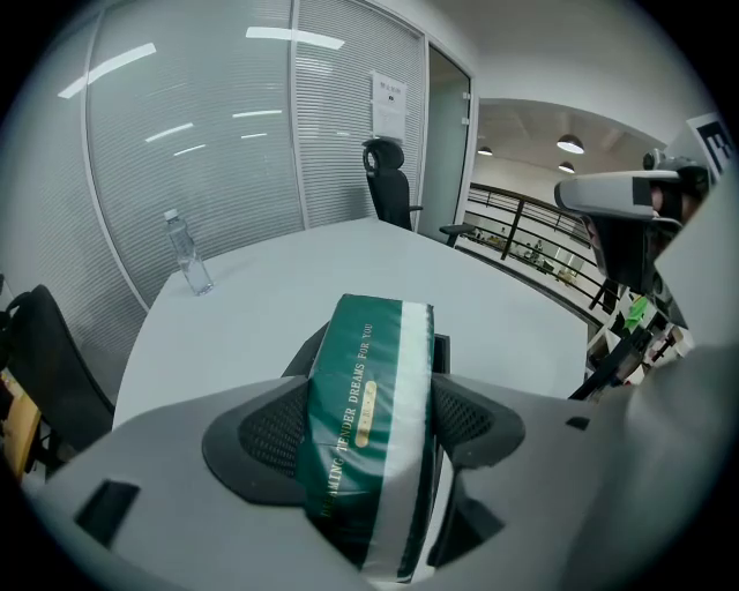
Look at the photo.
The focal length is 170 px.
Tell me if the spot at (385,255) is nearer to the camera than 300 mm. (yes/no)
No.

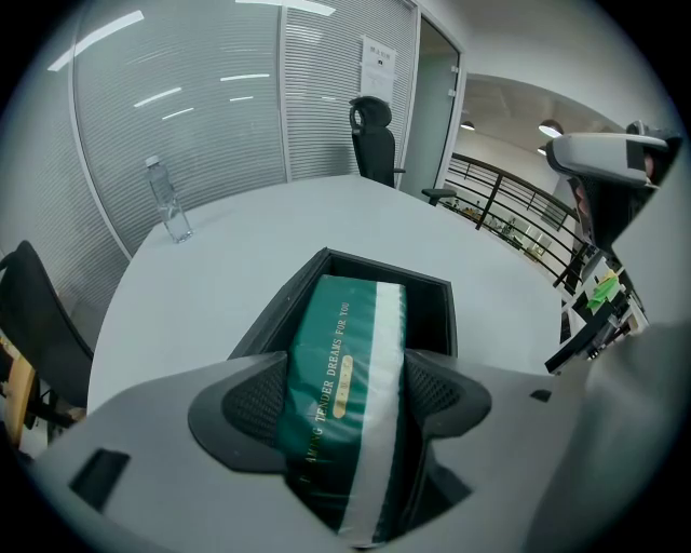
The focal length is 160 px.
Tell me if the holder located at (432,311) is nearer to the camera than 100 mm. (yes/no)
No.

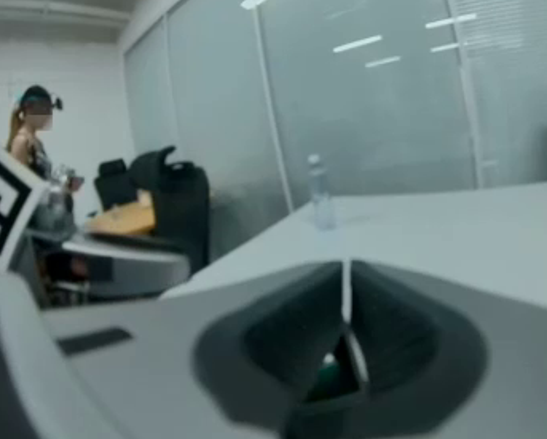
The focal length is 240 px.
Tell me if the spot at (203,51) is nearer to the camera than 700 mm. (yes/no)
No.

